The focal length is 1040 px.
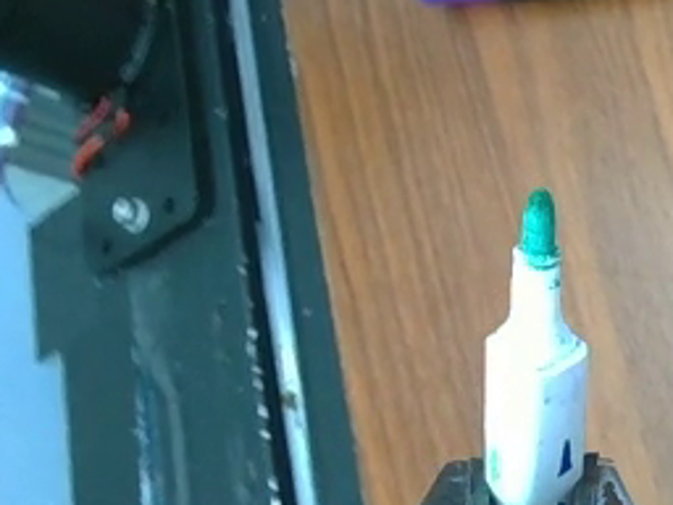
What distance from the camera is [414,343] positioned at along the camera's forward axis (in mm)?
333

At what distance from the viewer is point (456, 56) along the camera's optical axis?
0.349 metres

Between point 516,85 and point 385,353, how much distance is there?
96 millimetres

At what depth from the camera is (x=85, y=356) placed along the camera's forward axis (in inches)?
17.70

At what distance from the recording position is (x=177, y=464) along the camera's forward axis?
39.6cm

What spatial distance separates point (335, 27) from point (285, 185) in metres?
0.061

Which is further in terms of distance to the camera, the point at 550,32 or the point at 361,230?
the point at 361,230

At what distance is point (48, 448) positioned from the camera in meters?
0.454

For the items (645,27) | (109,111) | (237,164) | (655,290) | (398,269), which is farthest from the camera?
(109,111)

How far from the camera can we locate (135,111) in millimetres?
451

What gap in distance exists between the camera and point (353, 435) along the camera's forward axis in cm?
34.6

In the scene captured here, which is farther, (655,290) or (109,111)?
(109,111)

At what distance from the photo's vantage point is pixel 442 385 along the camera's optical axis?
0.321 metres

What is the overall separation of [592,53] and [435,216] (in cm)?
7.2

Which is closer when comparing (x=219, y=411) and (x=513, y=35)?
(x=513, y=35)

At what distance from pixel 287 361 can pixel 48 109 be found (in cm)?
18.2

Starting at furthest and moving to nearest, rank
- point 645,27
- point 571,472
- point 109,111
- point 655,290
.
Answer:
1. point 109,111
2. point 645,27
3. point 655,290
4. point 571,472

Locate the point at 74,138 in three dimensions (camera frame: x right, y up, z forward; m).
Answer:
(-0.109, 0.047, 0.479)

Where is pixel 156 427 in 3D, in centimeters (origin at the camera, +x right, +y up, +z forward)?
(-6.7, -6.7, 40.9)

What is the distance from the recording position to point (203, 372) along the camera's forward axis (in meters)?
0.399

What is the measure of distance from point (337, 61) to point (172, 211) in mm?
88

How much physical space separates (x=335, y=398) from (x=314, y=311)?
0.113ft

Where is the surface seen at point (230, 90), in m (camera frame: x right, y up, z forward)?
(-0.040, 0.063, 0.432)
